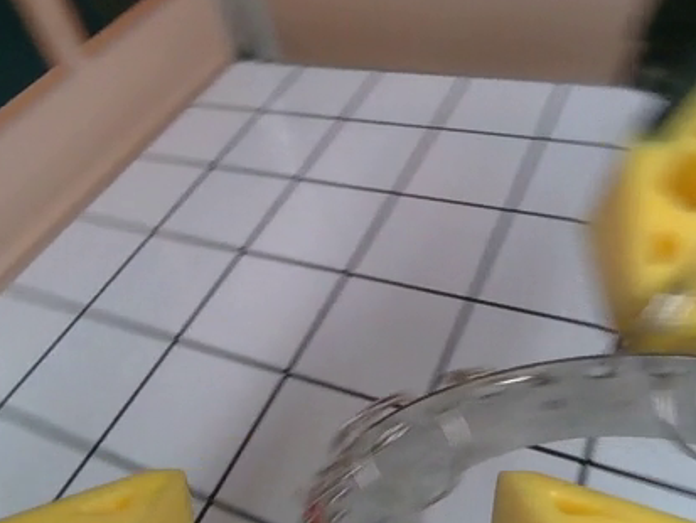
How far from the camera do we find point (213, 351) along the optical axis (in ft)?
1.613

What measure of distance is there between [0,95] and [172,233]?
0.672 feet

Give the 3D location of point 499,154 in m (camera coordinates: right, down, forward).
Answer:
(0.135, -0.095, 0.596)

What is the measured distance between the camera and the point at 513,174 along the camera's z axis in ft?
1.875

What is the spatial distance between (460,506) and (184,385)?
21.1 centimetres

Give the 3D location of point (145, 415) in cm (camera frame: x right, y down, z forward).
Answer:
(-14.1, 10.7, 46.1)

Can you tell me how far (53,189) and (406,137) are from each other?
0.361 metres

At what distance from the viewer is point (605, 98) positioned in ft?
2.054

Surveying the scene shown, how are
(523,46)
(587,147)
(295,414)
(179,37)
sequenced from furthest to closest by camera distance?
(179,37) → (523,46) → (587,147) → (295,414)

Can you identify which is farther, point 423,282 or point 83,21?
point 83,21

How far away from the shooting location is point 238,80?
789 mm

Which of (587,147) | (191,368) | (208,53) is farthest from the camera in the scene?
(208,53)

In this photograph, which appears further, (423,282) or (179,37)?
(179,37)

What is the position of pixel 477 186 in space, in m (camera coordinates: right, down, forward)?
(0.110, -0.064, 0.569)

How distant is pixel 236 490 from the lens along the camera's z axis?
408 millimetres

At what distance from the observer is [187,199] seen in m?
0.633

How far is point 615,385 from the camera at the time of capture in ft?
0.424

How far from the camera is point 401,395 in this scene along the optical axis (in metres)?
0.429

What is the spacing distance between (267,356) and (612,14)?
1.604 feet

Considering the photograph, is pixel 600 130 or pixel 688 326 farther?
pixel 600 130

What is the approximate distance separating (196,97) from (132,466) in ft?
1.566

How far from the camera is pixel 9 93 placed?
607mm

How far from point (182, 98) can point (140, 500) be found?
75.9 cm
